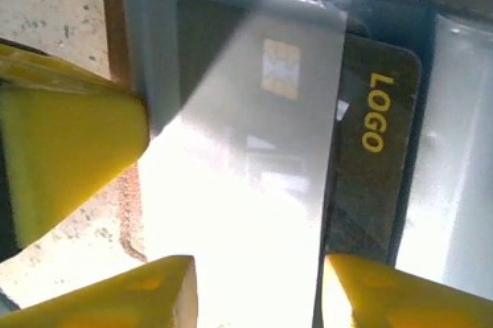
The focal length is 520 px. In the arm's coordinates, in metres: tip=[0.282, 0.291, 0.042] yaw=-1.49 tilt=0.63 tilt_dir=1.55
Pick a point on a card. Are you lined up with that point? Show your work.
Card: at (376, 150)
Going straight down, the gripper lands at: (318, 221)
Gap right in the picture ≈ 0.012 m
Gap up in the picture ≈ 0.020 m
Picture right, in the arm's axes = (cos(yaw), sin(yaw)) = (cos(-1.49), sin(-1.49)) = (0.081, -0.997)
Picture up, in the arm's axes = (-sin(yaw), cos(yaw)) = (0.997, 0.081)
Move = gap right * picture right + gap up * picture up = 0.012 * (0.081, -0.997) + 0.020 * (0.997, 0.081) = (0.021, -0.010) m
Target = tip + move = (0.282, 0.291) + (0.021, -0.010) = (0.303, 0.281) m
Length of the move = sqrt(0.021^2 + (-0.010)^2) = 0.023 m
Lined up (within 0.02 m)? 0.023 >= 0.02, so no
